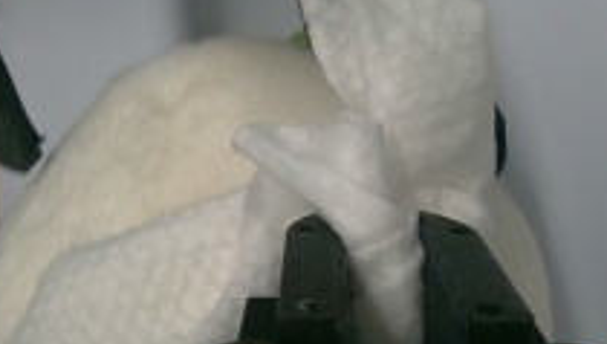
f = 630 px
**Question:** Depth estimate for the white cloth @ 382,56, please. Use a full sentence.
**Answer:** The range from the camera to the white cloth @ 382,56 is 10.6 cm.

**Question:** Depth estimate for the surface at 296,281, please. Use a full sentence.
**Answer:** The range from the camera to the surface at 296,281 is 7.8 cm.

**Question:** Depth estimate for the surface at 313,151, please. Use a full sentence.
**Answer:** The range from the camera to the surface at 313,151 is 10.0 cm.

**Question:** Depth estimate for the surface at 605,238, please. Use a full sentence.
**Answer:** The range from the camera to the surface at 605,238 is 21.3 cm.

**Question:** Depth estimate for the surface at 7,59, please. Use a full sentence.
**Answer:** The range from the camera to the surface at 7,59 is 28.5 cm.

